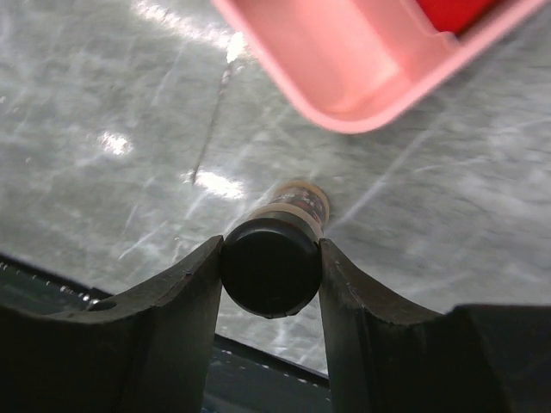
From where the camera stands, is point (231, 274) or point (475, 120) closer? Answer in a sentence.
For point (231, 274) versus point (475, 120), closer to the camera is point (231, 274).

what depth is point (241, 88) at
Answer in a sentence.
From where the picture was taken, point (241, 88) is about 22.2 centimeters away.

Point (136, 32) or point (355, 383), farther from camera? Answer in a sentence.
Ranking point (136, 32) and point (355, 383) by depth, the farther comes out as point (136, 32).

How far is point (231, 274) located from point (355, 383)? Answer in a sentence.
The vector from point (231, 274) to point (355, 383) has a length of 7.1 centimeters.

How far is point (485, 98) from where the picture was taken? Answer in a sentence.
In camera coordinates, point (485, 98) has a depth of 21.0 centimeters.

